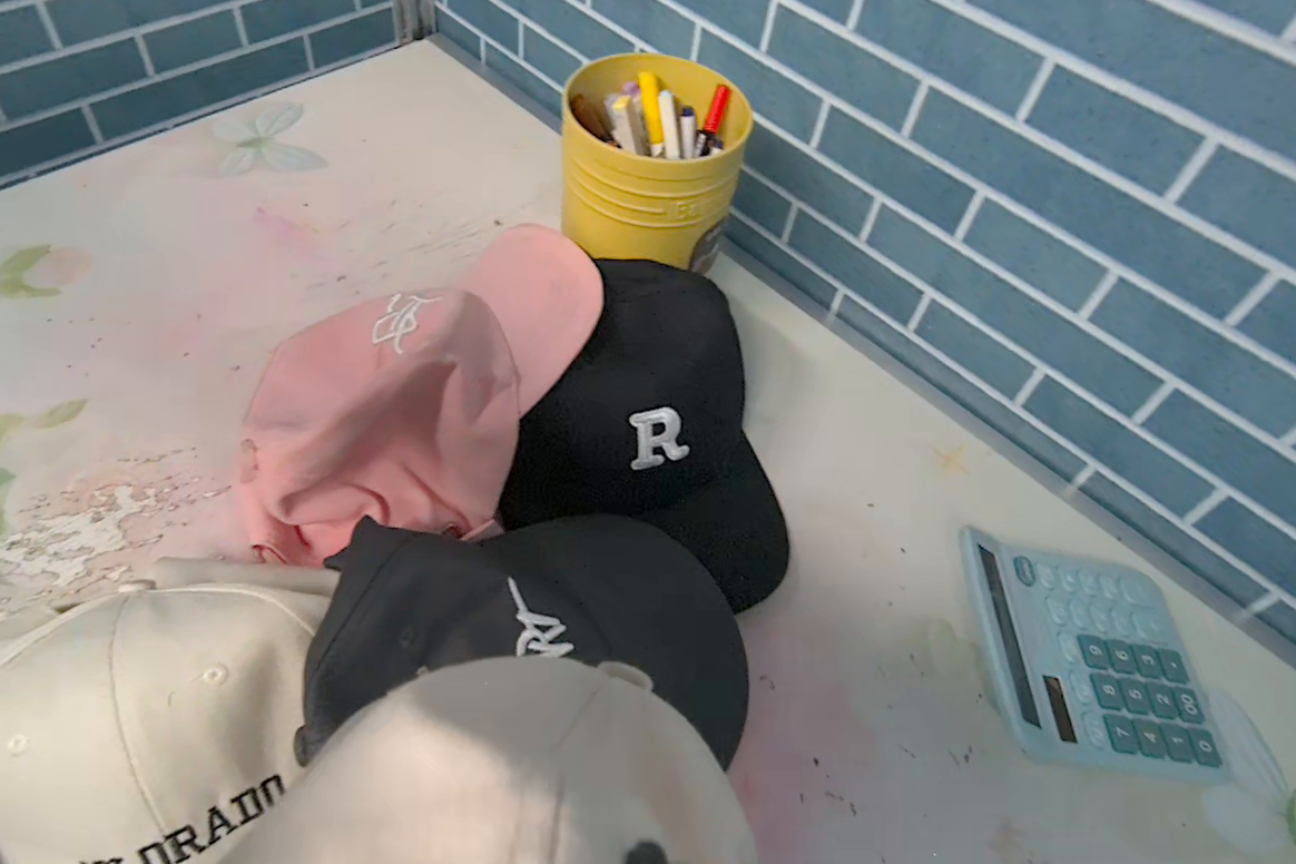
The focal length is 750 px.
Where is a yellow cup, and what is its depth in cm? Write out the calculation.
Position in the image: (648, 190)
Edge pixels: (562, 146), (740, 170)
Size in the image = √((740 − 562)² + (170 − 146)²) = 180 px
Actual size ≈ 10.8 cm
Depth = focal length × actual size / size in the image = 750 × 10.8 / 180 = 45.0 cm
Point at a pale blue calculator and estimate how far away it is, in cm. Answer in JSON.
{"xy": [1093, 658], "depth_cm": 43.1}
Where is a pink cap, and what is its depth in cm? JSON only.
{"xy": [386, 415], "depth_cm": 38.3}
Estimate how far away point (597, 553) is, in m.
0.404
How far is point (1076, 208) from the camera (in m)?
0.458
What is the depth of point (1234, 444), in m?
0.459
